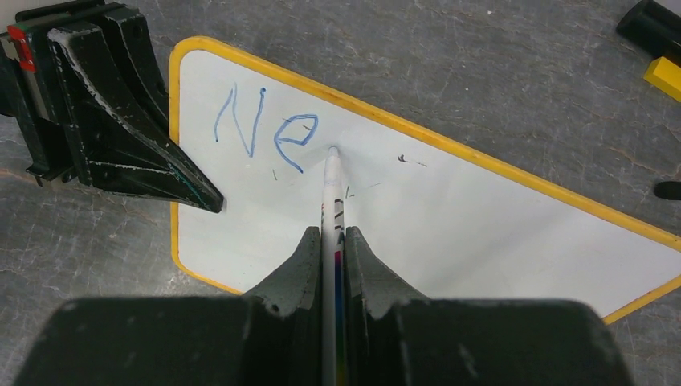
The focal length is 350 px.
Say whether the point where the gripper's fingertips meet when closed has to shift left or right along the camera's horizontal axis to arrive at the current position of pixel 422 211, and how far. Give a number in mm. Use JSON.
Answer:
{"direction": "right", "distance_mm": 52}

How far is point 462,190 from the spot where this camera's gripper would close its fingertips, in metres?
0.084

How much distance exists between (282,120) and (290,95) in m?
0.016

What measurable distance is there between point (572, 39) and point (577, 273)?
311mm

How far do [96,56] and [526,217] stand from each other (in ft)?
0.792

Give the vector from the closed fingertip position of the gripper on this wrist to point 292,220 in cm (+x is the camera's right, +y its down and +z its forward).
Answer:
(-3.1, 0.1, 9.1)

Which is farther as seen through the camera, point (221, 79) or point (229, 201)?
point (229, 201)

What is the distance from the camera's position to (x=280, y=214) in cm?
23.9

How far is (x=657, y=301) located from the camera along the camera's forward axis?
0.356m

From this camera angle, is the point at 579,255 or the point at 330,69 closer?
the point at 579,255

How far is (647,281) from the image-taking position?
195 millimetres

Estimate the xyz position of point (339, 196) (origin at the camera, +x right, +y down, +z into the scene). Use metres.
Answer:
(0.000, 0.001, 0.150)

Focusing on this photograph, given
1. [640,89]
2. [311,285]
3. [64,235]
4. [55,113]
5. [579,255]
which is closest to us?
[311,285]

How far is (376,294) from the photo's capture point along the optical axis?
3.07 inches

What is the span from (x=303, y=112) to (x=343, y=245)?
9.3 cm

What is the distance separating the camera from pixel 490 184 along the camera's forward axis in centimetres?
18.5

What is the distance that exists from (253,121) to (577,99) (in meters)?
0.365

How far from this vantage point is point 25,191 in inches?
12.58

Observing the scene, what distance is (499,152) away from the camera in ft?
1.190

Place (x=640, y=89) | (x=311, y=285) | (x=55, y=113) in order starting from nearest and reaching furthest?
(x=311, y=285), (x=55, y=113), (x=640, y=89)

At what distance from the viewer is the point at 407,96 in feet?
1.189

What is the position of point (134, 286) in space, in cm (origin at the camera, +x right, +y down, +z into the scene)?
(-18.8, 8.5, 31.6)

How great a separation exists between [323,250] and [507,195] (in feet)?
0.400

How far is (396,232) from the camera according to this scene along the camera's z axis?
0.743 feet

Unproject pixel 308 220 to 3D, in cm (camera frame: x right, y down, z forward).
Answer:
(-2.1, 1.8, 23.8)

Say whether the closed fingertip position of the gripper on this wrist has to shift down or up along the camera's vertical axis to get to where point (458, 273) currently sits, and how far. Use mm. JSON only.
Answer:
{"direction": "down", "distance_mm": 36}
